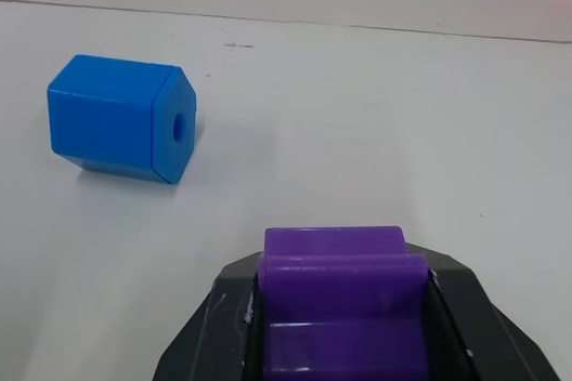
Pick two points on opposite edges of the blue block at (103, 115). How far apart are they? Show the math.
Real size ≈ 4.4 cm
Endpoints: (47, 109), (196, 127)
Apparent size = √((196 − 47)² + (127 − 109)²) = 150 px
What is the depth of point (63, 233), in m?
0.121
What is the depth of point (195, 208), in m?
0.130
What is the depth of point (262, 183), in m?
0.137
